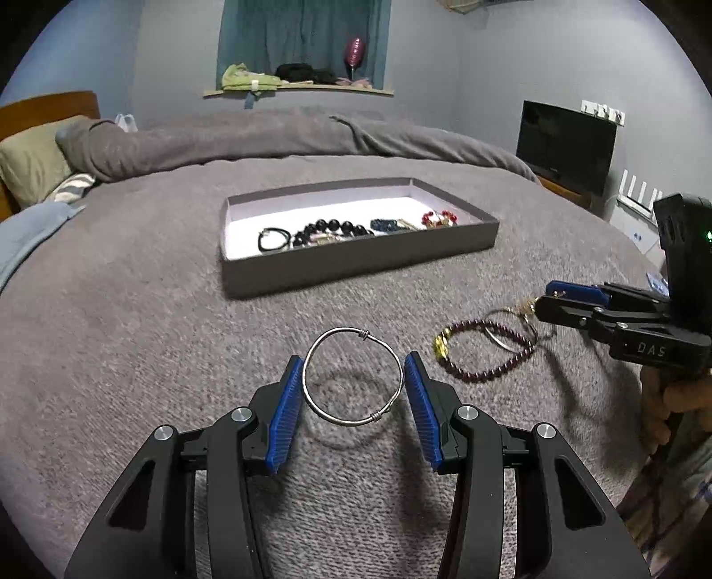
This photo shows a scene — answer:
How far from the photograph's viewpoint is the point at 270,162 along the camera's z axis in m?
0.64

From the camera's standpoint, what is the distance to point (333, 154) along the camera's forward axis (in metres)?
0.75

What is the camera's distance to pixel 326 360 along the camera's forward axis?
0.15 meters

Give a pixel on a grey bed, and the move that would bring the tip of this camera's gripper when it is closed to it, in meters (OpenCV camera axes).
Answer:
(134, 321), offset (-0.179, -0.013, 0.037)

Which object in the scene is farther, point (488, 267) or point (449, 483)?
point (488, 267)

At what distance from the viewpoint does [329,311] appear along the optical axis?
0.19 metres

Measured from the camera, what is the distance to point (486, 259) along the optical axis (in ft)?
0.87

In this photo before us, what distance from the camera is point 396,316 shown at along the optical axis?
0.19 meters

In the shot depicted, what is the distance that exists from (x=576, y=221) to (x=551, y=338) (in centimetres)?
51.5

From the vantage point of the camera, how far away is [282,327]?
0.579ft

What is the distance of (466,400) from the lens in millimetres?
136

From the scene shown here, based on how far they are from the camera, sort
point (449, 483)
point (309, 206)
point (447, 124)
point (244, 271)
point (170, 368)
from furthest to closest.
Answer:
1. point (447, 124)
2. point (309, 206)
3. point (244, 271)
4. point (170, 368)
5. point (449, 483)

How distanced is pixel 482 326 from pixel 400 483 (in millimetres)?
123

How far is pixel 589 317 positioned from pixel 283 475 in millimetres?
194

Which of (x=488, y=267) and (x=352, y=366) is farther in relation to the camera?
(x=488, y=267)

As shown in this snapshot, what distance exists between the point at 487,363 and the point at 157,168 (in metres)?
0.95

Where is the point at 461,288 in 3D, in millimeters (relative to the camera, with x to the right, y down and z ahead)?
(89, -5, 220)

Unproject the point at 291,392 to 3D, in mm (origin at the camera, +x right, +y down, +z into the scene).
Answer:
(-24, 36, 95)
